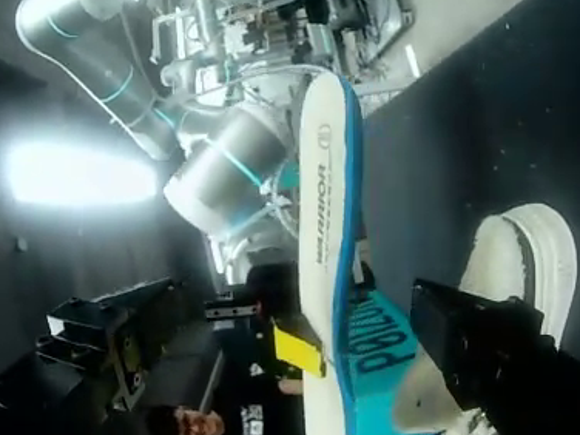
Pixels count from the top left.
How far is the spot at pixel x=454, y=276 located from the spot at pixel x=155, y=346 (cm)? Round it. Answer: Around 40 cm.
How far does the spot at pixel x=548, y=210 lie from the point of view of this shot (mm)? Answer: Around 186 mm.
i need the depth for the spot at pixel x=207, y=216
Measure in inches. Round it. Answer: Around 17 in.
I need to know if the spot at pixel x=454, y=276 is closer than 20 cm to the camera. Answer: Nope.
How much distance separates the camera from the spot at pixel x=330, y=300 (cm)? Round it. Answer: Around 16 cm.
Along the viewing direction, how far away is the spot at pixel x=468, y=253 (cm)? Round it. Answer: Around 34 cm.
